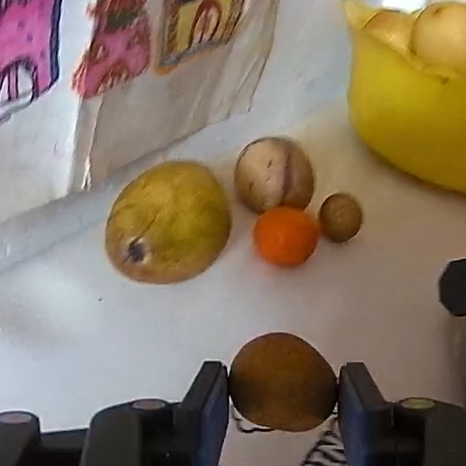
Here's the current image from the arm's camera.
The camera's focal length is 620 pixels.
<question>Estimate the yellow-green fruit at <167, 227>'s real width, not how big it looks in the image.</question>
<answer>0.057 m</answer>
<question>Of the yellow-green fruit at <167, 227> and the yellow bowl at <445, 129>, which has the smaller depth?</question>
<answer>the yellow-green fruit</answer>
